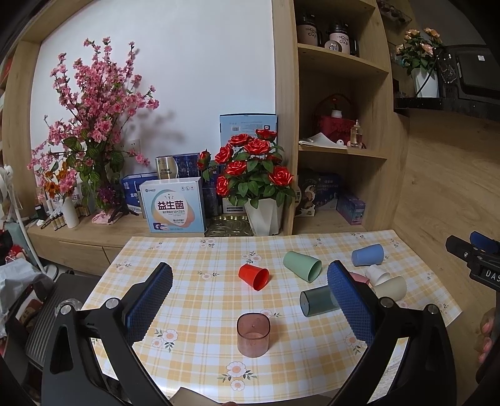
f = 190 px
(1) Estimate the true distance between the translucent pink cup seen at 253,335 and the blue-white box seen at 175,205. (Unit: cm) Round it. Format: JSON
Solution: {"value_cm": 63}
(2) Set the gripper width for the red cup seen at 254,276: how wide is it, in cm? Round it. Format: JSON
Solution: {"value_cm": 6}
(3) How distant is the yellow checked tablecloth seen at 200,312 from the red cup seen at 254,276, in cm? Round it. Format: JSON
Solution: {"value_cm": 17}
